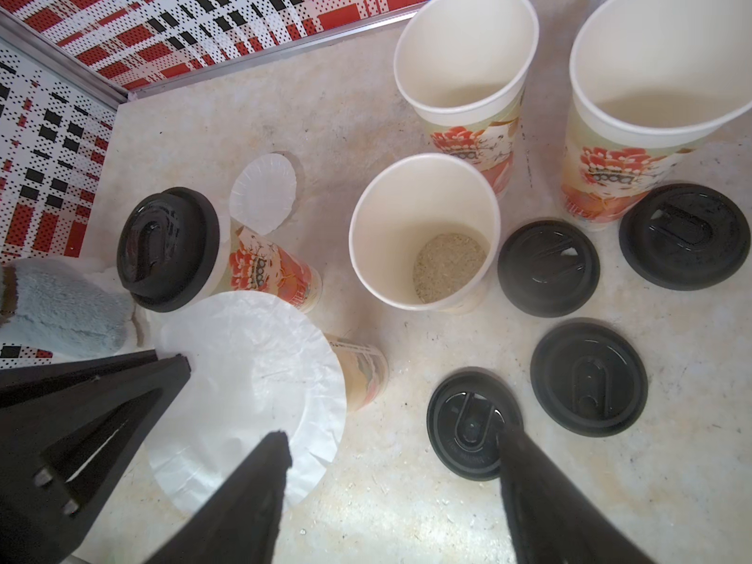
Is the target, the black lid at [685, 230], left or right of where the fingers are? Answer in a sentence.
To grasp the black lid at [685, 230], the jaws have to slide right.

What distance is the uncovered cup at [432, 196] from the robot's fingertips? Round it. Answer in a sentence.
Right now, the uncovered cup at [432, 196] is 7 inches from the gripper tips.

how much further does the gripper need to advance to be level with the black lid at [685, 230]
Round it. Answer in a sentence.
Along the tool axis, the black lid at [685, 230] sits beyond the tool tip by 8 inches.

